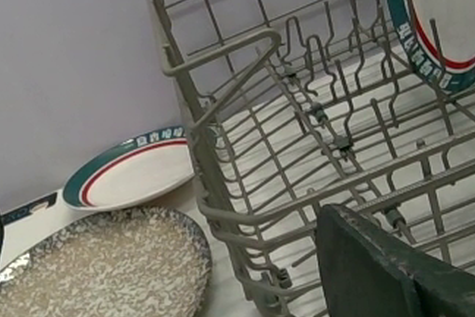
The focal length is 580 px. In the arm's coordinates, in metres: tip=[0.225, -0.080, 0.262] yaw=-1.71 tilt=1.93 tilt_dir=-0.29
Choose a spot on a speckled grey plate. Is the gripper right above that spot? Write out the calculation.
Speckled grey plate: pixel (91, 311)
Where the gripper would land: below the image
Error right in the image ≈ -0.185 m
Error up in the image ≈ 0.274 m
Image right, in the arm's axes = (cos(yaw), sin(yaw)) = (cos(-1.71), sin(-1.71)) = (-0.139, -0.990)
Image up, in the arm's axes = (-sin(yaw), cos(yaw)) = (0.990, -0.139)
Move = error right × image right + error up × image up = -0.185 × (-0.139, -0.990) + 0.274 × (0.990, -0.139) = (0.297, 0.145) m
Target = tip + move = (0.225, -0.080) + (0.297, 0.145) = (0.522, 0.065) m
Distance to move = √(0.297² + 0.145²) = 0.331 m
Lined up (within 0.02 m)? 0.331 ≥ 0.02, so no
